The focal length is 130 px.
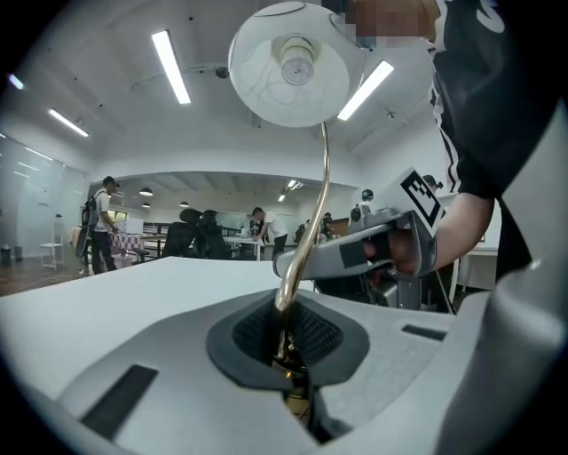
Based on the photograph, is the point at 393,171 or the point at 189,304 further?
the point at 393,171

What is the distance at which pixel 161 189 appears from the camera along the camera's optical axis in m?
4.430

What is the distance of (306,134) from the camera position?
290.3 centimetres

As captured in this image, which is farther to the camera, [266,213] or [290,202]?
[290,202]

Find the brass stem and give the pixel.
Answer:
(311,233)

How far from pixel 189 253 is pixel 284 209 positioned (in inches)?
153.44

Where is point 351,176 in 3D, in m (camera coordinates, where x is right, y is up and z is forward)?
(1.727, 1.260, 3.104)

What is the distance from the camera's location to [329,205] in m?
4.690

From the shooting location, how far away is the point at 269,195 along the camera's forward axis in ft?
16.815

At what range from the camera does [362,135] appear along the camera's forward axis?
2501 millimetres

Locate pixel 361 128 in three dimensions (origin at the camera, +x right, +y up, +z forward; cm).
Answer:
(177.3, 220.6, 239.2)

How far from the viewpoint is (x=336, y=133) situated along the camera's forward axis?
9.028ft

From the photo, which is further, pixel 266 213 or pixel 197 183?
pixel 197 183

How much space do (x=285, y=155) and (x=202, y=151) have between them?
6.003 ft

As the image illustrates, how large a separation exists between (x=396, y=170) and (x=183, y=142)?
15.202 feet

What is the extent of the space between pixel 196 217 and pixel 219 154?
1.936m

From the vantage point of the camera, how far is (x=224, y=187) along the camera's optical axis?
4.841 m

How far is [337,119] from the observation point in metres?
2.199
